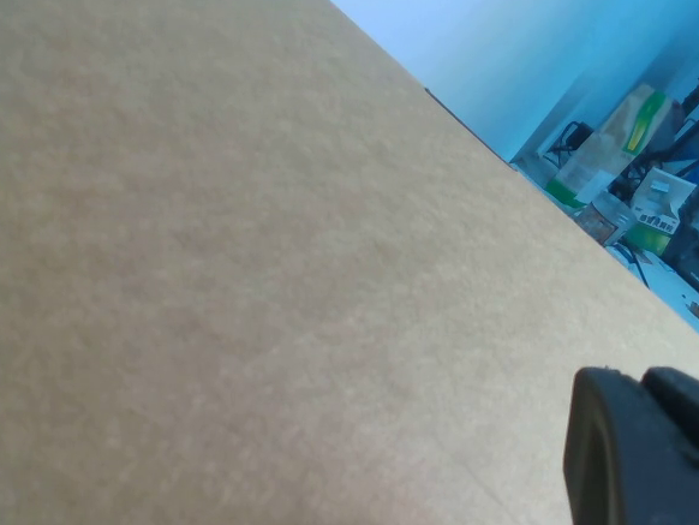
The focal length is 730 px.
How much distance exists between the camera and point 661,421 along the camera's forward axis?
98mm

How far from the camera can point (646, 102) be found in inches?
43.81

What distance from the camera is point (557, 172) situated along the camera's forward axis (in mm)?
1167

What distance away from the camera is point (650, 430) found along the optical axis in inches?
3.76

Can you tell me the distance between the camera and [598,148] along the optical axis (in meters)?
1.122

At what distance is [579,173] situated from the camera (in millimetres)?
1131

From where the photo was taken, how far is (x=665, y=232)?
1.141 meters

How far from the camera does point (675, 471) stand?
87 mm

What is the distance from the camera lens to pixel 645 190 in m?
1.160
